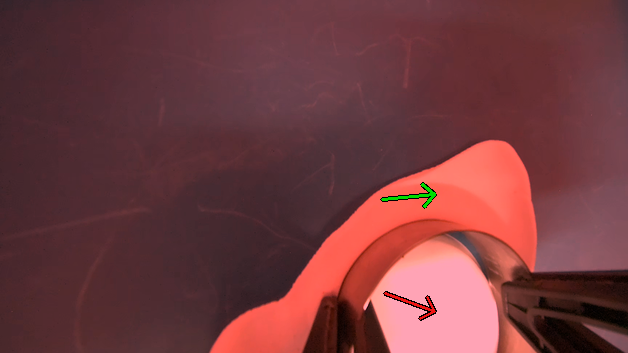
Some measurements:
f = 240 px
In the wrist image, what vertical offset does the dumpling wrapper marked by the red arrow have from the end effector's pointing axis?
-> 0.012 metres down
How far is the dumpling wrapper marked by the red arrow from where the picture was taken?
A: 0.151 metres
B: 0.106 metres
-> B
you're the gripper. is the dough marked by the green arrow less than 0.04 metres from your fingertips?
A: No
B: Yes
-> A
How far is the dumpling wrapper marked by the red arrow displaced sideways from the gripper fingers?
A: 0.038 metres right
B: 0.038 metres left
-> A
